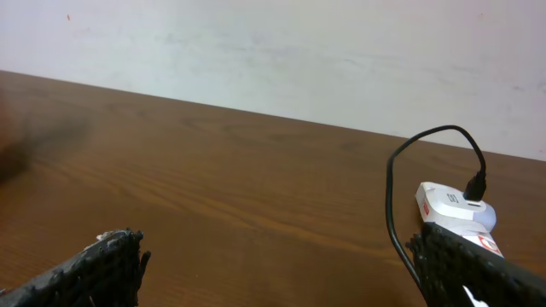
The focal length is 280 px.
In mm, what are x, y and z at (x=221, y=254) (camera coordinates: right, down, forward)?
(-54, 112, 302)

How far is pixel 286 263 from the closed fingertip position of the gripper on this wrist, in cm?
21.9

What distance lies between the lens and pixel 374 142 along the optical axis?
0.557 m

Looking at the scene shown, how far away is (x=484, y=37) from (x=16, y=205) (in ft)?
2.489

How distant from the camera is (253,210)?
36.6 cm

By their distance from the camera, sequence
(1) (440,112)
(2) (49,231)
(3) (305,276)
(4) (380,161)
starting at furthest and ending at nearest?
(1) (440,112)
(4) (380,161)
(2) (49,231)
(3) (305,276)

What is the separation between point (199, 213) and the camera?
354mm

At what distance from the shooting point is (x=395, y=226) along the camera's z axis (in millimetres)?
355

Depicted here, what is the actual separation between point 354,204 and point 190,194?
9.03 inches

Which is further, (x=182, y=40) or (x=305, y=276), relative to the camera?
(x=182, y=40)

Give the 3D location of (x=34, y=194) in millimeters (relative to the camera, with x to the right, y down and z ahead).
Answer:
(-316, 56, 367)

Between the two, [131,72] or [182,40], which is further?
[131,72]

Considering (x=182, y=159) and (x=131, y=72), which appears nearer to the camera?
(x=182, y=159)

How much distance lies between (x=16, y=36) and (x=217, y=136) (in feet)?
2.160

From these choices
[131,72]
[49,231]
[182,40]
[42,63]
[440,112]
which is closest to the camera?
[49,231]

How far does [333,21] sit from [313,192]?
33.7 centimetres

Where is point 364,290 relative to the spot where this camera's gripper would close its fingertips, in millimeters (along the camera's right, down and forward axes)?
(94, 103, 180)

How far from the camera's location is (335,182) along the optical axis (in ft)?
1.416

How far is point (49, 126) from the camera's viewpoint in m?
0.535

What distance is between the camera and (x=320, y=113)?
2.040ft

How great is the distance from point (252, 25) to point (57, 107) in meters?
0.469

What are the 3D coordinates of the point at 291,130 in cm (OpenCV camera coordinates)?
(4.4, -4.7, 58.6)

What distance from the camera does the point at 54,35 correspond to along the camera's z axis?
697 mm

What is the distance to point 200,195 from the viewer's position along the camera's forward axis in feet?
1.265

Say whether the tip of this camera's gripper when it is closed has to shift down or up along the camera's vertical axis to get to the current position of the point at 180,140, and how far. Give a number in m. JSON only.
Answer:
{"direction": "up", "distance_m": 0.057}

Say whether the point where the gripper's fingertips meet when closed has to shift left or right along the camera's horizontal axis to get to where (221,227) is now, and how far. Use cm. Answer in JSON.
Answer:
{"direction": "left", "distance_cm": 5.9}

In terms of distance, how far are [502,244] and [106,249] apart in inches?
17.02
